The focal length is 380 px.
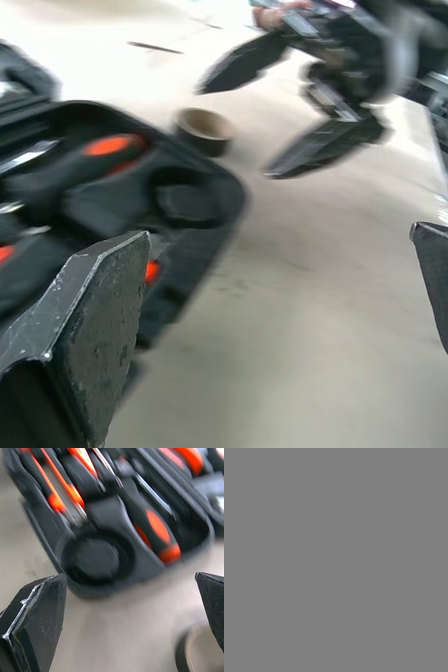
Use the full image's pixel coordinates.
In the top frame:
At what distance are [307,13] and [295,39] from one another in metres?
0.020

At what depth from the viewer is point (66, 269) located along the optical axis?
72 mm

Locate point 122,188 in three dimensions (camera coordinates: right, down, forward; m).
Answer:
(-0.054, -0.019, 0.205)

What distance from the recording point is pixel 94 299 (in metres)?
0.068

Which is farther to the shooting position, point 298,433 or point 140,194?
point 140,194

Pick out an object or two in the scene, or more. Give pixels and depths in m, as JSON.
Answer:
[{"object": "roll", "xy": [202, 131], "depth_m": 0.320}]

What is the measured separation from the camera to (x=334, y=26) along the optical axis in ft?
0.661

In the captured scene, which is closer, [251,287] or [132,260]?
[132,260]

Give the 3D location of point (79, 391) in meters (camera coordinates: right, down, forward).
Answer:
(-0.023, 0.027, 0.062)

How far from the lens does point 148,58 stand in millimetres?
410

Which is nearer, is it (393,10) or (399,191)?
(393,10)

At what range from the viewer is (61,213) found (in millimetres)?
185

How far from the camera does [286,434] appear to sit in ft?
0.505

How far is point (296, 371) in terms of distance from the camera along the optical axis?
0.583 ft

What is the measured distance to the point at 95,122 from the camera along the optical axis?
0.250 m

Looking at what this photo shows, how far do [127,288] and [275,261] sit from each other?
15.4cm

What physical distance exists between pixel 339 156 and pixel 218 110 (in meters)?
0.188

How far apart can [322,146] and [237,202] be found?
0.193 ft
